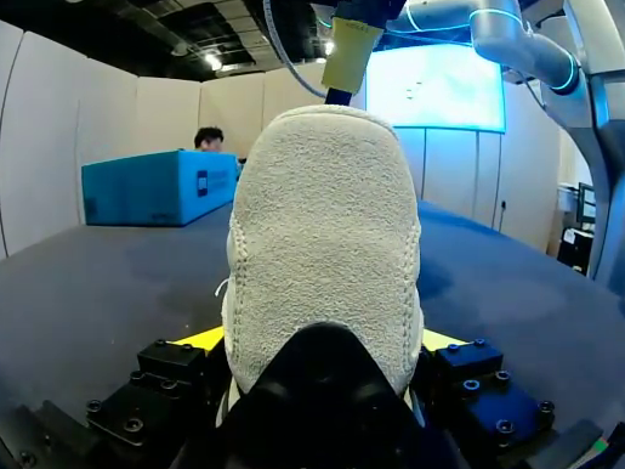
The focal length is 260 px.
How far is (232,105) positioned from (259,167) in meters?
2.812

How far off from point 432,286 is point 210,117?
2.924m

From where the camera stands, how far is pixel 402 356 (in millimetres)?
83

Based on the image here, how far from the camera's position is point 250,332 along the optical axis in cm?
8.6

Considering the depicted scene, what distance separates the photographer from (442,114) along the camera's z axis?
4.707ft

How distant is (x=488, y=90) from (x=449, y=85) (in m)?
0.279

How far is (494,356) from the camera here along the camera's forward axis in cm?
6.7

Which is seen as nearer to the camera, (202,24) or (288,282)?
(288,282)

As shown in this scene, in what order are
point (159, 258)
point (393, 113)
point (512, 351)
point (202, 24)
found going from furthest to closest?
point (202, 24) → point (393, 113) → point (159, 258) → point (512, 351)

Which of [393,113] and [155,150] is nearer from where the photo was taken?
[393,113]

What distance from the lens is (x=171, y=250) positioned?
0.315m

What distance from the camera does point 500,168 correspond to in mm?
1901

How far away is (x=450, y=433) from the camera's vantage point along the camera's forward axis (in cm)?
5.2

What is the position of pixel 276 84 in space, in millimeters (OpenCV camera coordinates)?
(-378, -1503, 2252)

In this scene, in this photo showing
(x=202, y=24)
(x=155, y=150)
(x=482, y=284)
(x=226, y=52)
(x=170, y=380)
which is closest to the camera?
(x=170, y=380)

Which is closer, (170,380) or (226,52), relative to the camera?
(170,380)

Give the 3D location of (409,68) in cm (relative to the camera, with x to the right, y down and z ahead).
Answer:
(69.7, -120.7, 148.8)

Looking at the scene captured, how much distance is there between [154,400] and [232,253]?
61 mm

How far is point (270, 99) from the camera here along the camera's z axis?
230.6cm

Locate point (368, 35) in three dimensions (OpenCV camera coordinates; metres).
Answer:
(0.027, -0.100, 0.098)

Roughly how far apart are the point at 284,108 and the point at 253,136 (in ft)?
1.417

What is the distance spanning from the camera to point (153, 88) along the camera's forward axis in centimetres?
195.8

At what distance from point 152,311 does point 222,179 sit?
0.528 meters
